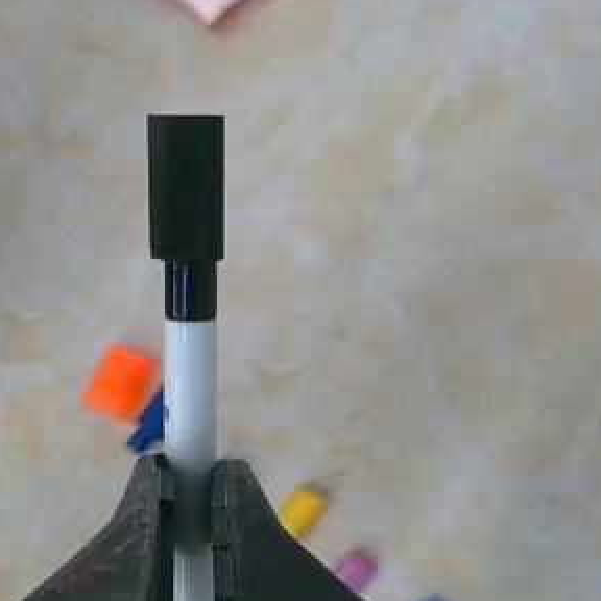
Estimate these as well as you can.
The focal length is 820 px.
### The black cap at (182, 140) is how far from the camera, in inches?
5.0 inches.

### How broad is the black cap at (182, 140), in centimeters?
1.1 centimeters.

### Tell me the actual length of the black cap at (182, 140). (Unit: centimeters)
2.2 centimeters.

